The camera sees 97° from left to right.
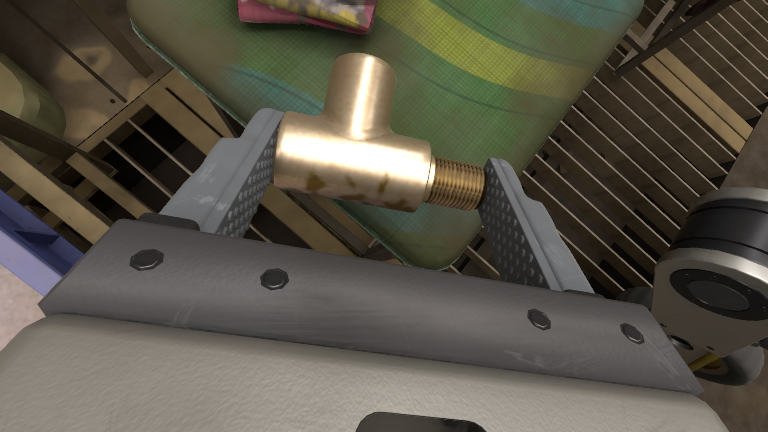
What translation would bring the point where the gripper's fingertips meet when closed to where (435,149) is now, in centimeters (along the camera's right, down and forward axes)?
(3.5, -2.0, 9.0)

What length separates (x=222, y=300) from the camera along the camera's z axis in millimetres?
54

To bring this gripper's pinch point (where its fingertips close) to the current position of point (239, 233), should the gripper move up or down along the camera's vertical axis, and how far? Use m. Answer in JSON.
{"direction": "down", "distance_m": 0.032}

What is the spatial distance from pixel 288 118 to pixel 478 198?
0.083 meters

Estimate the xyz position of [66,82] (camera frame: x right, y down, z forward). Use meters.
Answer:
(-0.561, -0.236, 0.603)

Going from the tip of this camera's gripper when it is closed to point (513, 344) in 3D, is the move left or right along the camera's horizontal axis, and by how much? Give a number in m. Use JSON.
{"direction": "right", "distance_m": 0.022}

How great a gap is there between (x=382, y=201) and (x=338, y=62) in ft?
0.202

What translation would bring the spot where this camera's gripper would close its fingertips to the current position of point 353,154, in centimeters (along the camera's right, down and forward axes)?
(-1.3, 0.3, -2.0)

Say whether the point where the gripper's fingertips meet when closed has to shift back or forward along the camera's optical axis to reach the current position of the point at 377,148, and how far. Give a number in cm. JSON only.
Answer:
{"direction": "back", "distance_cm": 1.8}

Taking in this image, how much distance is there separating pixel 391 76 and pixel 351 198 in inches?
2.17

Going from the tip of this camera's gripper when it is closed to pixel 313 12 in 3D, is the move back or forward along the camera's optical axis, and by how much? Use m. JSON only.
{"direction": "forward", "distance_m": 0.062}

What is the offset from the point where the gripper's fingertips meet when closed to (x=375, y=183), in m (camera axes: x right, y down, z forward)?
(-0.004, 0.014, -0.017)

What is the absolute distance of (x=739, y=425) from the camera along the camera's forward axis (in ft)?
2.378

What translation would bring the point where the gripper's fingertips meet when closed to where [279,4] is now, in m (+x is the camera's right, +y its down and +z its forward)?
(-0.065, -0.103, 0.060)

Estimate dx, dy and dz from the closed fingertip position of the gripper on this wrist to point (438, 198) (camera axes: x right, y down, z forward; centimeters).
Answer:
(2.2, 1.9, -0.5)

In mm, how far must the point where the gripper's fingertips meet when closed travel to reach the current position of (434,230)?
95

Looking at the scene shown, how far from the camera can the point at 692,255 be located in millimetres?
304

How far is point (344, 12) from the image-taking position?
0.695ft

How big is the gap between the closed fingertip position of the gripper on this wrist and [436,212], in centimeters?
9.3

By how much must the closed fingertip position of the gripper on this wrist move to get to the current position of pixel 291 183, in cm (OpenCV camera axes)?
(-3.7, 1.4, -1.6)
